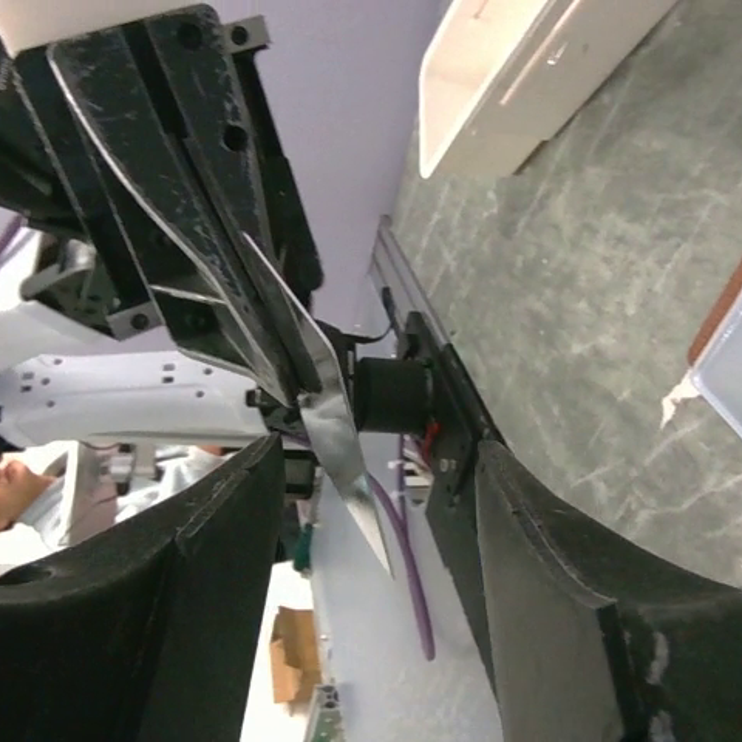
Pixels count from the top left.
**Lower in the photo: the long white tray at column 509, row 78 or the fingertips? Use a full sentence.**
In the photo, the fingertips appear lower than the long white tray at column 509, row 78.

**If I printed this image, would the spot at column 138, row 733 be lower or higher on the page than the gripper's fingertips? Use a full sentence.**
The spot at column 138, row 733 is lower in the image.

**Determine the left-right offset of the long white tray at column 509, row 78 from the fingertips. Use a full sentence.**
The lateral shift required before the jaws line up with the long white tray at column 509, row 78 is 6.1 cm right.

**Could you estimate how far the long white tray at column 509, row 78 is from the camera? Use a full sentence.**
The range from the camera to the long white tray at column 509, row 78 is 35.6 cm.

